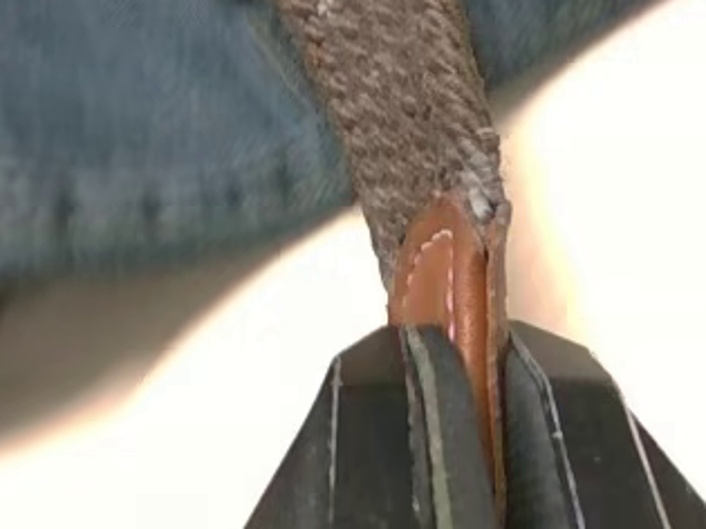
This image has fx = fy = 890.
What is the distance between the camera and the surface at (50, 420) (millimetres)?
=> 148 millimetres
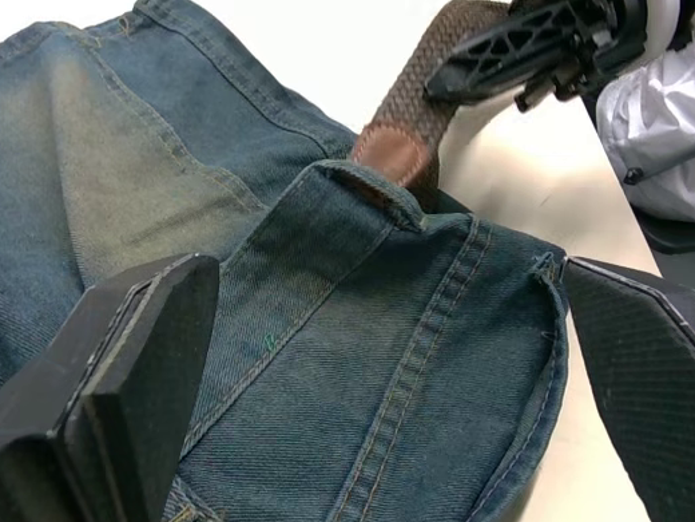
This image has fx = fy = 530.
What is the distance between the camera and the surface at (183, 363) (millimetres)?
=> 82 millimetres
